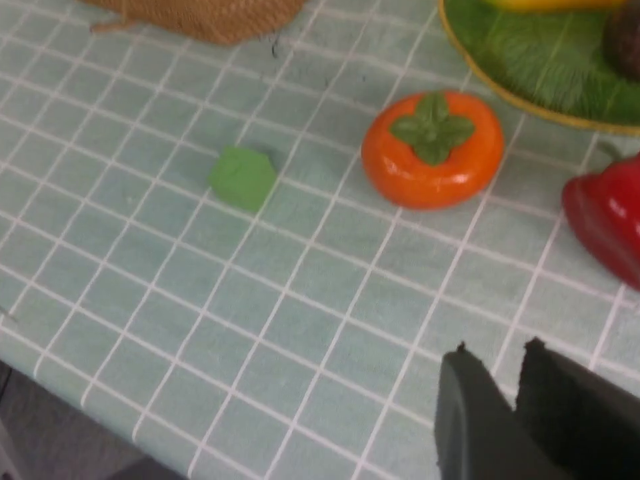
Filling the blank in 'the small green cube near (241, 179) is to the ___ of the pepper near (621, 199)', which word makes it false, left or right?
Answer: right
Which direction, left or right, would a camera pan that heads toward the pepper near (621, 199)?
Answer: right
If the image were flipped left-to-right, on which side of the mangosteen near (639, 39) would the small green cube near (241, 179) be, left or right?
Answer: right
